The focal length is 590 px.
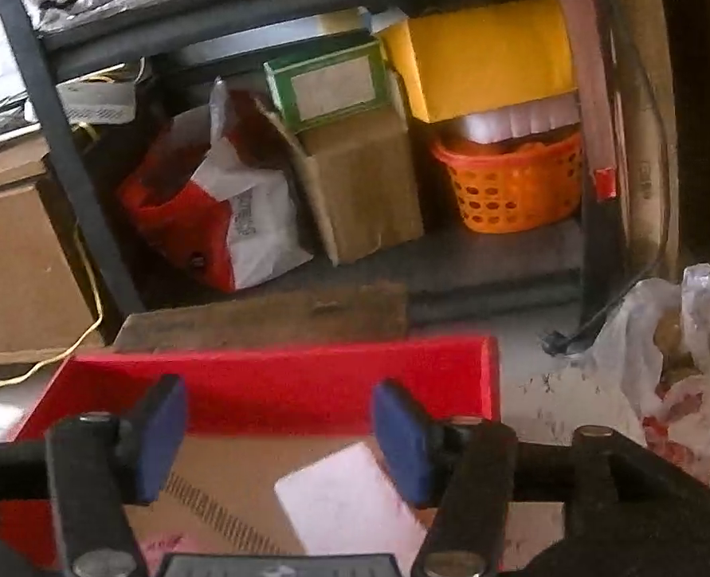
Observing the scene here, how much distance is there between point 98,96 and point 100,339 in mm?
310

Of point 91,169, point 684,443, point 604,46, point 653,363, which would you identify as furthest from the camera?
point 91,169

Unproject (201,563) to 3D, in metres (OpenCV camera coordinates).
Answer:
(-0.016, 0.030, 0.057)

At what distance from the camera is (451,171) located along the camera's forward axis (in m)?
0.73

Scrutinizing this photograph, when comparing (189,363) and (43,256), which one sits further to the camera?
(43,256)

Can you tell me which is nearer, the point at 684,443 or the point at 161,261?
the point at 684,443

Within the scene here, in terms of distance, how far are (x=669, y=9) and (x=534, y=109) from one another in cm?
32.8

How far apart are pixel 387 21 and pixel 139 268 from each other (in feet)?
1.49

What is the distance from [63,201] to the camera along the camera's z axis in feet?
2.08

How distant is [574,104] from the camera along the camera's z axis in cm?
68.0

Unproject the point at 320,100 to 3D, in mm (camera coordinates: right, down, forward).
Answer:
(-38, -222, 676)

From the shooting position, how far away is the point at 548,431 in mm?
339

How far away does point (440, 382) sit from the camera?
1.108ft

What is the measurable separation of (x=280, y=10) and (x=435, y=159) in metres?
0.30

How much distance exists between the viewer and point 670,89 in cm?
52.6

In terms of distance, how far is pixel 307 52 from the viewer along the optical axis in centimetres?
66.6

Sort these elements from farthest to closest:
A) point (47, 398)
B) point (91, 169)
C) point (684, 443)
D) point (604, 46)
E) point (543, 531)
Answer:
1. point (91, 169)
2. point (604, 46)
3. point (684, 443)
4. point (47, 398)
5. point (543, 531)

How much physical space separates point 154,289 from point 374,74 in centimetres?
38.0

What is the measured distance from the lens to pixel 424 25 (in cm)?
56.5

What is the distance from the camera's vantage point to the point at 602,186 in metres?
0.58

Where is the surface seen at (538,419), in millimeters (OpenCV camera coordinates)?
(114, 81, 349)

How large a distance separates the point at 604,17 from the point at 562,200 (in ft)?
0.97
